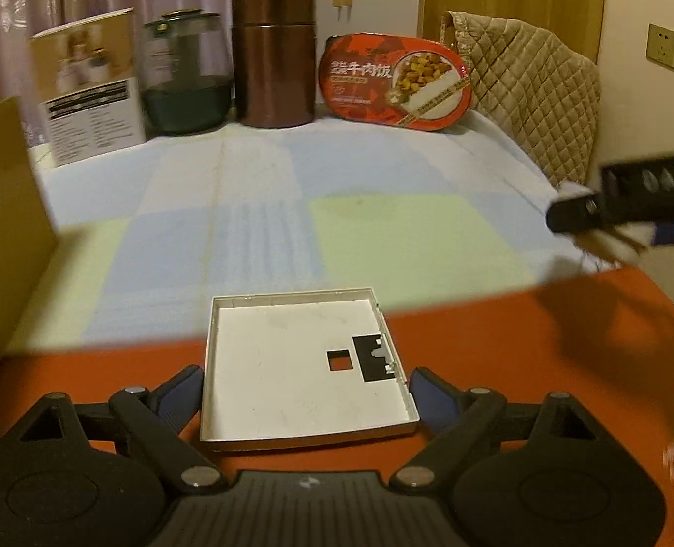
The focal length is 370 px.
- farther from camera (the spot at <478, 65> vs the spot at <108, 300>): The spot at <478, 65>
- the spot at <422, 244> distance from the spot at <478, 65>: 43.6cm
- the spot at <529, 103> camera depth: 56.0cm
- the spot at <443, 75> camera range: 42.4cm
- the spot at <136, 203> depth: 28.4cm
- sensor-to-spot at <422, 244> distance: 25.5cm
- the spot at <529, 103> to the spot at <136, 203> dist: 65.4cm
